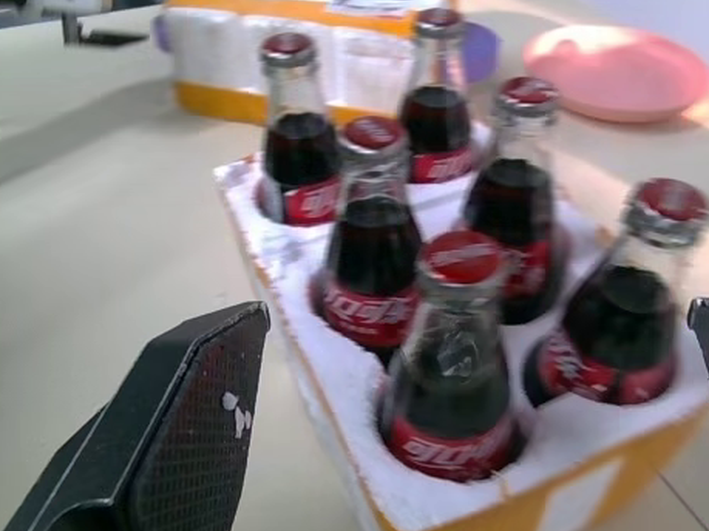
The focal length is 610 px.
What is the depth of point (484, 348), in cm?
21.2
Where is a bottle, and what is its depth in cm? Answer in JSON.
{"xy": [607, 354], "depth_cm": 24.8}
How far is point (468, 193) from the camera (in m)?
0.31
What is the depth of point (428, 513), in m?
0.22
